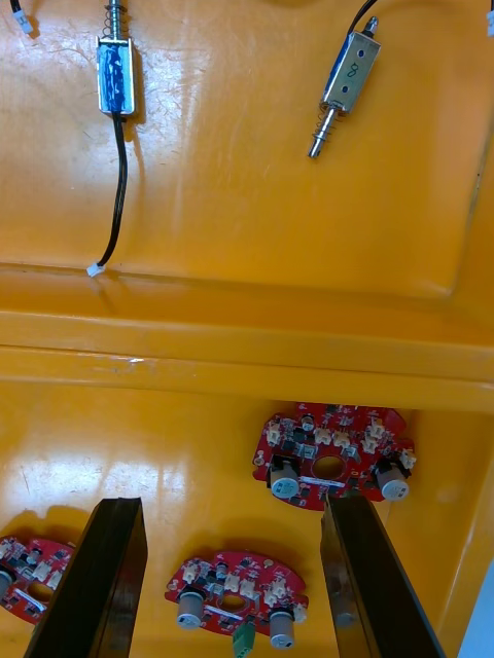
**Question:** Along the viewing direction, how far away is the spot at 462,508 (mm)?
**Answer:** The depth is 193 millimetres.

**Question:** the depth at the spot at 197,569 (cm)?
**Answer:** Its depth is about 25.5 centimetres.

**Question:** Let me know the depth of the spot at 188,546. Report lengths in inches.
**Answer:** It's 10.5 inches away.

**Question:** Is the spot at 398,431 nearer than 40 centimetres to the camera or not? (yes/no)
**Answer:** Yes.

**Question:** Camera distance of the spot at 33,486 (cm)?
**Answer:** Close to 24.9 centimetres.

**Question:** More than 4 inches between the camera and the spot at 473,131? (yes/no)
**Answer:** Yes.

